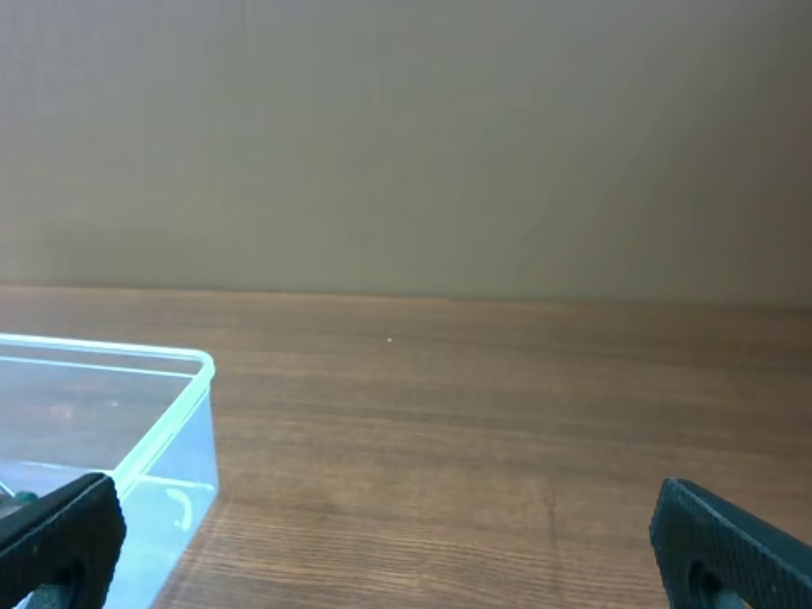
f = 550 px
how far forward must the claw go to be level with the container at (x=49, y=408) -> Roughly 23.0 centimetres.
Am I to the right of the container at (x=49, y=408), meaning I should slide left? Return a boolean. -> true
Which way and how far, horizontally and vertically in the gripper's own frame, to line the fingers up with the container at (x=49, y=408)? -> Left: 23.0 centimetres, down: 14.5 centimetres.
